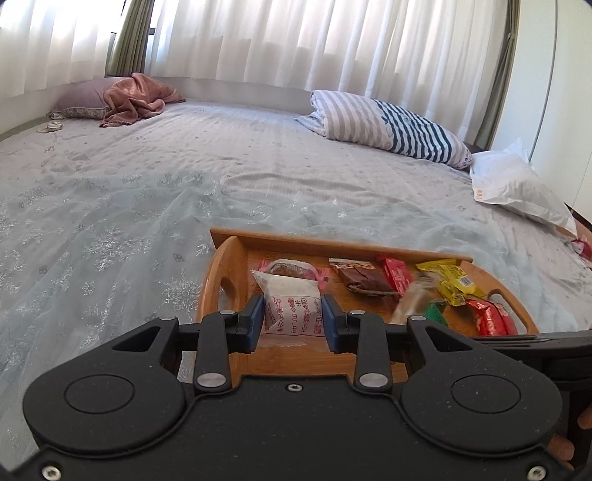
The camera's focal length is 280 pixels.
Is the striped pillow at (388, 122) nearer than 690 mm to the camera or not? no
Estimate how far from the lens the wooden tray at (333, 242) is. ~12.5 in
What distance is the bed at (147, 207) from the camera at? ~12.4 in
